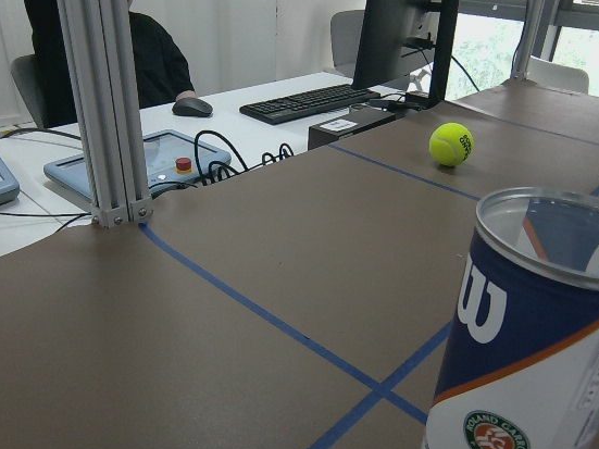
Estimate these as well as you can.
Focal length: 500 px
Looking through the camera, the spot at pixel (26, 304) is about 18.6 in away.
From the viewpoint of this photo, the spot at pixel (460, 139) is 31.2 in away.
Between the spot at pixel (5, 45) and the spot at pixel (316, 1), the lens is nearest to the spot at pixel (5, 45).
The estimated depth of the spot at pixel (267, 171) from the camera is 30.5 in.
The z-distance from the camera to the spot at pixel (331, 101) is 57.3 in.
